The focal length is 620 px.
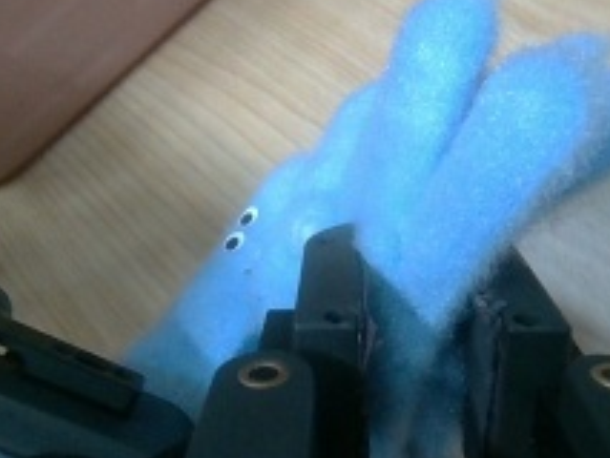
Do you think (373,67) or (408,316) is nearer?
(408,316)

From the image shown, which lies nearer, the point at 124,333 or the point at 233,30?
the point at 124,333

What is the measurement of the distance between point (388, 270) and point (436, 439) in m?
0.026

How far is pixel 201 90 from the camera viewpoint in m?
0.243

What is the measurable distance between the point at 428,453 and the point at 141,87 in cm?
21.0

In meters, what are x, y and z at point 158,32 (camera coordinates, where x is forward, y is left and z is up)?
(0.263, 0.059, 0.080)

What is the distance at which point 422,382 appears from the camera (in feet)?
0.280

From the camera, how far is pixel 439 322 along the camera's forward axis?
84 millimetres

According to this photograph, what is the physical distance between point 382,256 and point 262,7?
190mm

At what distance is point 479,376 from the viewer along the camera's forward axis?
8.0 cm

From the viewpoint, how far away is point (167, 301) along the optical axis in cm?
20.0

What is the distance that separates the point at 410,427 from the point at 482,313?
0.065ft

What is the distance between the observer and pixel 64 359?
87 mm

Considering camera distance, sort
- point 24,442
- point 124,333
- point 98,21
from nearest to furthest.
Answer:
point 24,442, point 124,333, point 98,21

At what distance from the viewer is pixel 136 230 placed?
22.0 cm

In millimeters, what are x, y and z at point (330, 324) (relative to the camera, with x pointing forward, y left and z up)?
(73, -3, -11)

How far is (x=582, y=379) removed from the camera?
2.63 inches

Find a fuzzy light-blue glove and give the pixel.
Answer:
(453, 124)
